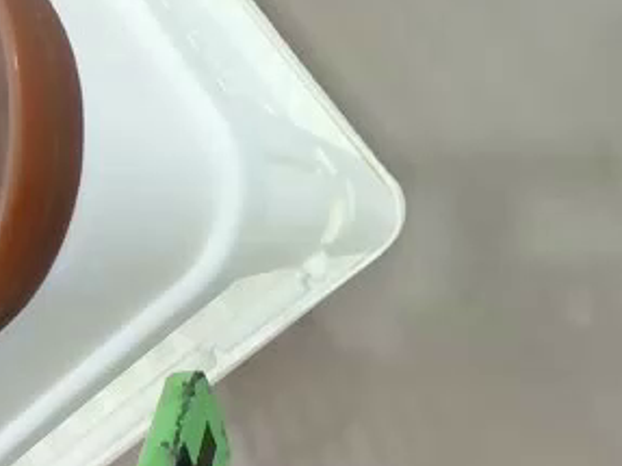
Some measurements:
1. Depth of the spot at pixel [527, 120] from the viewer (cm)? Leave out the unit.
23.6
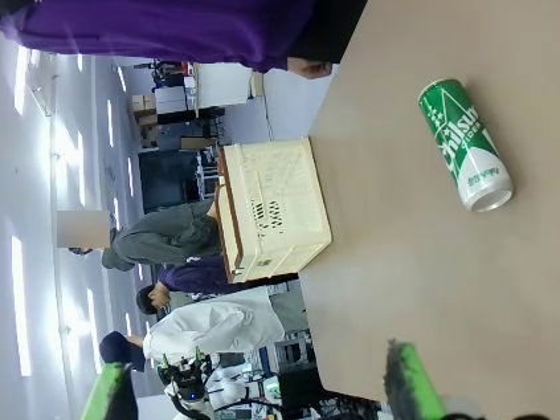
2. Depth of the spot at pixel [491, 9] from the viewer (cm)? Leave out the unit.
40.6
